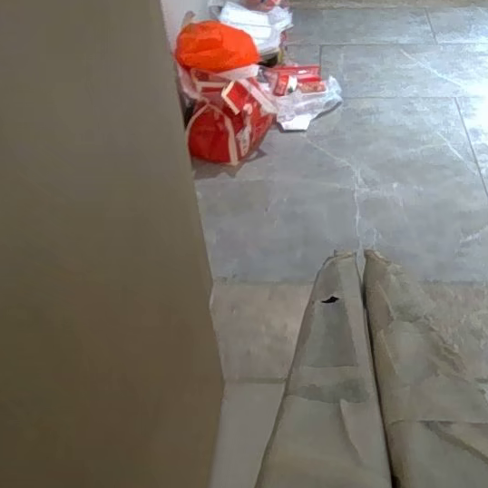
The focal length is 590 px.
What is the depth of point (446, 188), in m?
1.421
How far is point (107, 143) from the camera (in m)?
0.497
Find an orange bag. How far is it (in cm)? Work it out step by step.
Location: (217, 49)
Edges: (217, 22), (217, 72)
Span in pixels = 72 - 22 = 50 px
Physical span ~ 12.0 cm
Depth = focal length * physical span / span in pixels = 590 * 12.0 / 50 = 141.6 cm
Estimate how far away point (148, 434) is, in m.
0.596
